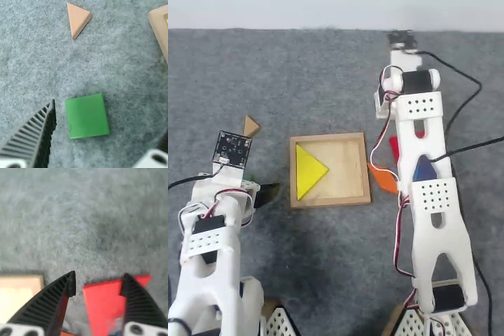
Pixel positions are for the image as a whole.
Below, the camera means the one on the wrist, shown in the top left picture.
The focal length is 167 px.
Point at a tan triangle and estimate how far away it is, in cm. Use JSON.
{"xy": [78, 16], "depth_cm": 17.7}
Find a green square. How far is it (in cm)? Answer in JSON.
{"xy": [87, 116], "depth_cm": 14.5}
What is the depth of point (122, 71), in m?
0.154
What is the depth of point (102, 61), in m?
0.163
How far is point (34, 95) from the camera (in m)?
0.174
